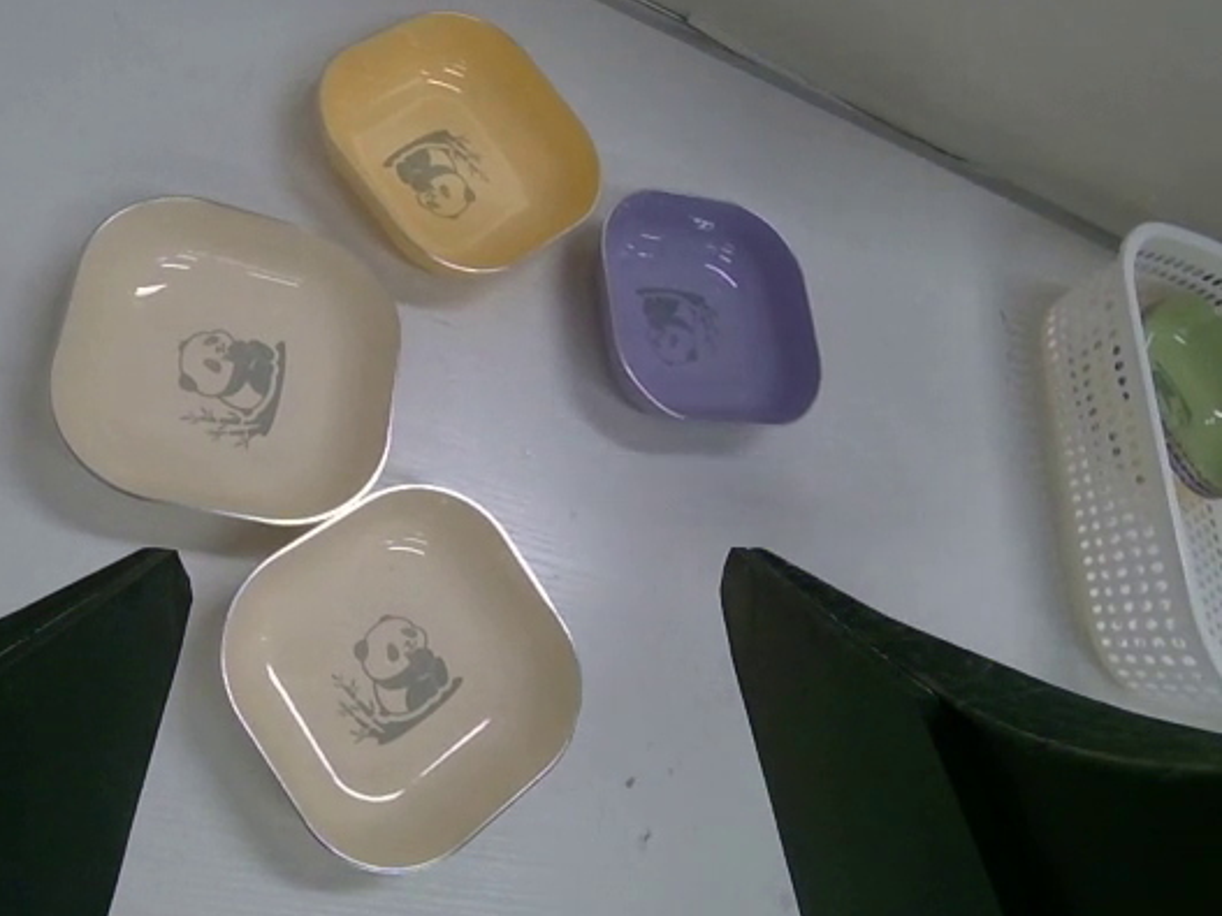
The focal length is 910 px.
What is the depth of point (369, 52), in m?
0.470
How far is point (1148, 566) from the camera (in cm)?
55.2
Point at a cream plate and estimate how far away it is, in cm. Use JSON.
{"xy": [399, 662], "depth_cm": 41.3}
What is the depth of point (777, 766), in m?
0.126
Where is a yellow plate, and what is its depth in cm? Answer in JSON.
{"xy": [451, 131], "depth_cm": 51.1}
